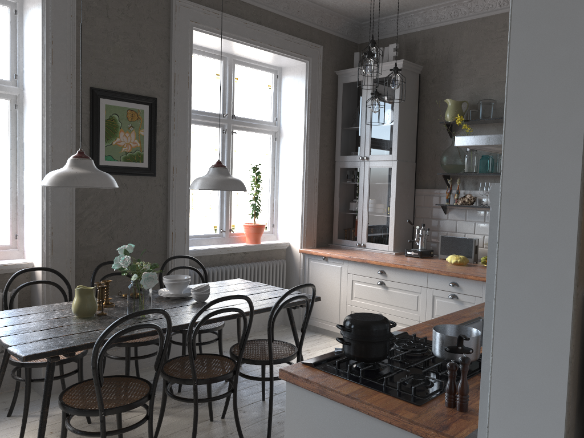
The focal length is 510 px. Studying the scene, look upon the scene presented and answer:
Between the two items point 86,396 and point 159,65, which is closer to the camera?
point 86,396

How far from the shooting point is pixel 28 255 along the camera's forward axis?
3635 mm

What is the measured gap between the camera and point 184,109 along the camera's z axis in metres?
4.15

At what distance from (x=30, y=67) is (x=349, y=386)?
10.6ft

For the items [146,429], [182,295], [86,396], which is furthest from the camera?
[182,295]

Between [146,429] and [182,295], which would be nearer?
[146,429]

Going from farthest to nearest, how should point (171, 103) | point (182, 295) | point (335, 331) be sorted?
1. point (335, 331)
2. point (171, 103)
3. point (182, 295)

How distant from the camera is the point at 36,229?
3.50m

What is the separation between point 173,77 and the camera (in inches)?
159

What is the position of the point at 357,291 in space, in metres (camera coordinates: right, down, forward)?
(0.42, 0.69, 4.76)

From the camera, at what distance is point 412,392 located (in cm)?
156

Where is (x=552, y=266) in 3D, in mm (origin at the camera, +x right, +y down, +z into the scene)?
(519, 102, 1097)

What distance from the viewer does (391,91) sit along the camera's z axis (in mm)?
4997

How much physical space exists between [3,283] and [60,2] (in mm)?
1951

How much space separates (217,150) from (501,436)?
8.51 meters

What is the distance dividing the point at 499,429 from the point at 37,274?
3307mm

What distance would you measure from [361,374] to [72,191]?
8.88ft

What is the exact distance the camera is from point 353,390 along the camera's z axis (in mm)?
1595

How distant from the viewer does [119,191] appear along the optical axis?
3.82 meters

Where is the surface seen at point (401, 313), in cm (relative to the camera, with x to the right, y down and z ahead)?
(77, 83, 443)

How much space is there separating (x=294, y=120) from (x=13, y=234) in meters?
2.81

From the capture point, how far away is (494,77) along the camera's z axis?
15.4 ft

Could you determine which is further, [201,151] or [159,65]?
[201,151]
